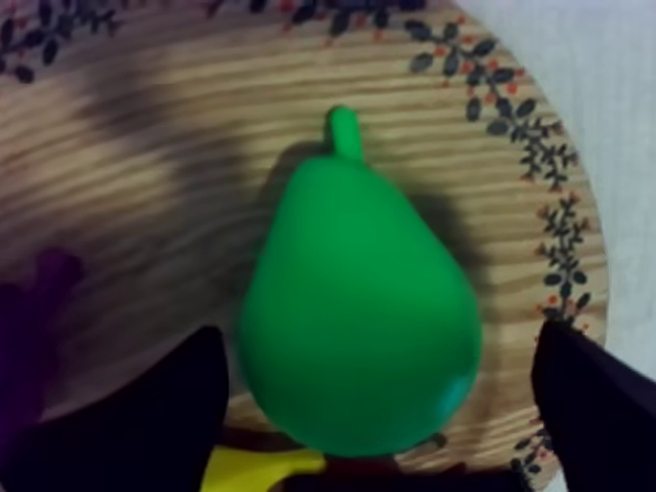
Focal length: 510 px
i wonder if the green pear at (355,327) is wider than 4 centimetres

Yes.

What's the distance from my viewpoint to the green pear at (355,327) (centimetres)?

Around 12.6 centimetres.

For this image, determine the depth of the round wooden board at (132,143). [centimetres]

Approximately 14.4 centimetres.

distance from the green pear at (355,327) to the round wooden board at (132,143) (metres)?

roughly 0.090 metres

